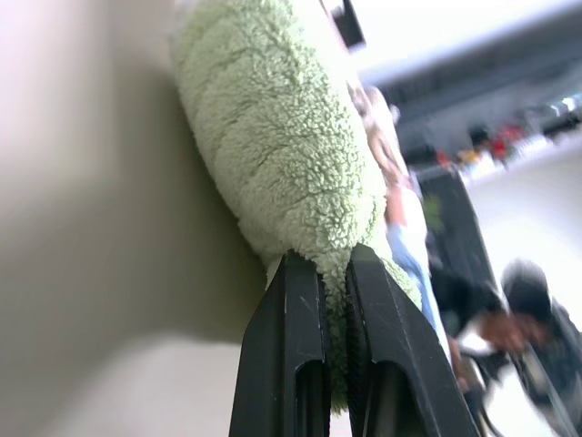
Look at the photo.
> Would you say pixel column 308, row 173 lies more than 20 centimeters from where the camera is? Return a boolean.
False
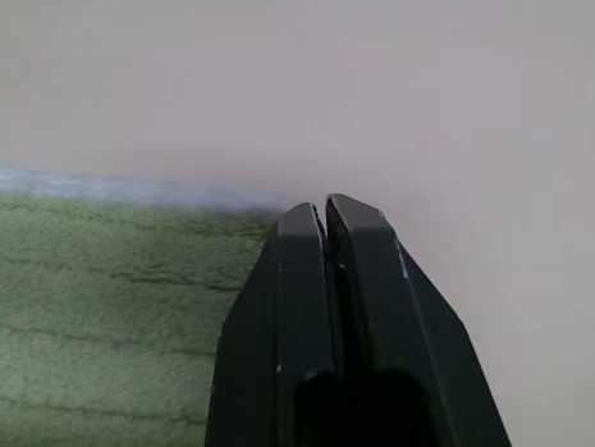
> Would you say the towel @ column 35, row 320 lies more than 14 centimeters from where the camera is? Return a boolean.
False
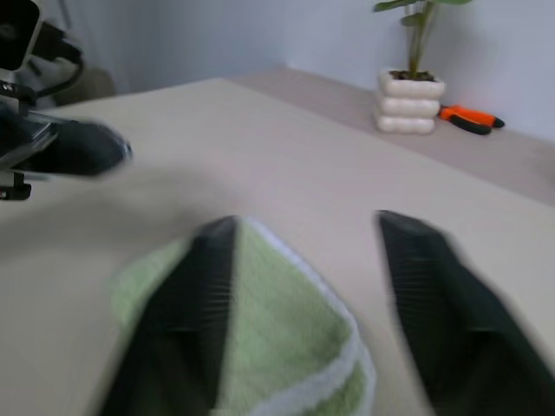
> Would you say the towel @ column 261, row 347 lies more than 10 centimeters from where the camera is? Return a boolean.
True
